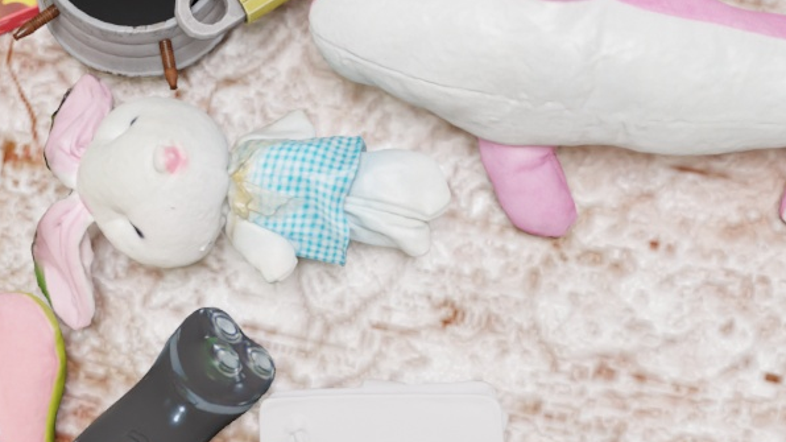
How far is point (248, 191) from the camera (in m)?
0.50
